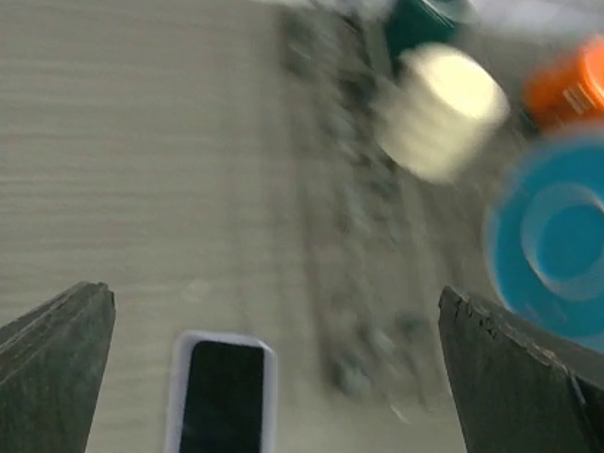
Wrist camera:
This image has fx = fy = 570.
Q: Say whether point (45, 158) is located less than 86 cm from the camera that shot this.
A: yes
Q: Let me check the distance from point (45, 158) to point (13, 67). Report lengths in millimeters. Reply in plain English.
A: The distance of point (45, 158) from point (13, 67) is about 94 mm.
